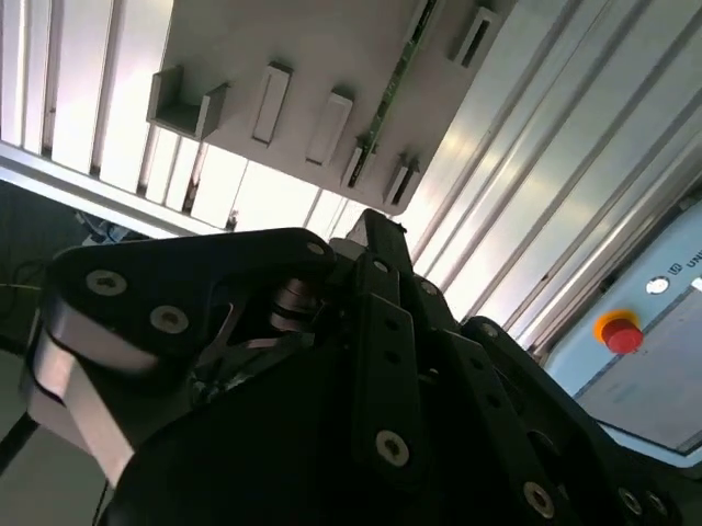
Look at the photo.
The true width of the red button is 3.1 centimetres.
